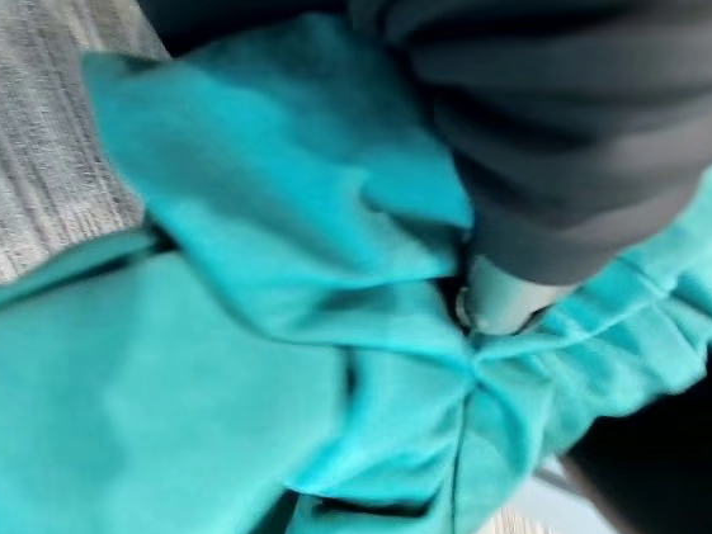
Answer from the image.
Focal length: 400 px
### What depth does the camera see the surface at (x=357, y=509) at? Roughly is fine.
About 3 in.

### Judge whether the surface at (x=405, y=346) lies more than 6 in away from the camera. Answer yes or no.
No.

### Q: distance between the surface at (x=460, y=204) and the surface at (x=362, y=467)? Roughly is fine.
About 2 in.

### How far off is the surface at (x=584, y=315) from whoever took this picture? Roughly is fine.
About 4 in.

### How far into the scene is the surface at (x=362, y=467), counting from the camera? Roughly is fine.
About 3 in.

